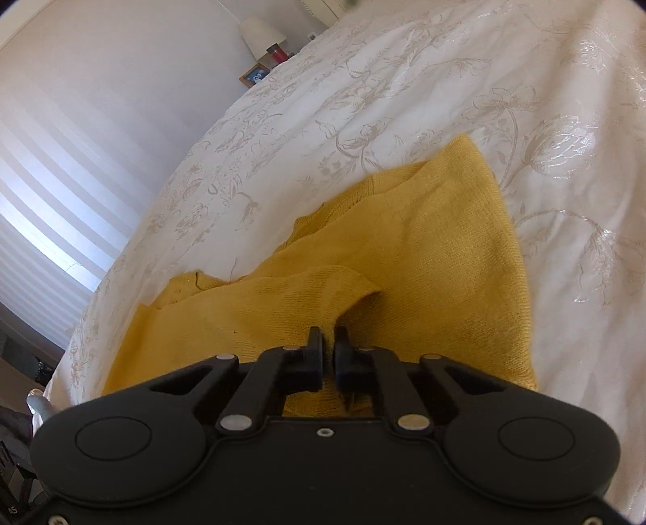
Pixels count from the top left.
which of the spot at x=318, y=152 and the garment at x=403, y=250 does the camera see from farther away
the spot at x=318, y=152
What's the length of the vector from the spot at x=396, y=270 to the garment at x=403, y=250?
1.7 centimeters
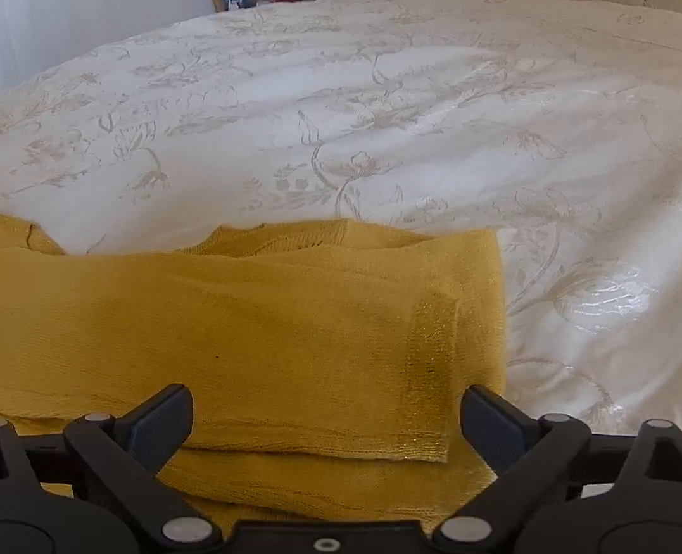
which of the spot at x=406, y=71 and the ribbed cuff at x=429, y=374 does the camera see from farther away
the spot at x=406, y=71
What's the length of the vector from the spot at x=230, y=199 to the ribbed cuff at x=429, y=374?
19.2 centimeters
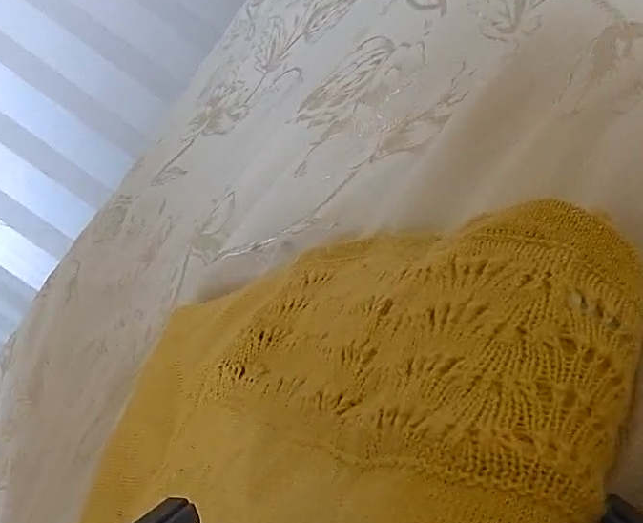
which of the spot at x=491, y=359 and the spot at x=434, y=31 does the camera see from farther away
the spot at x=434, y=31
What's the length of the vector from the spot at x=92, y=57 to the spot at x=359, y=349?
137.7 centimeters
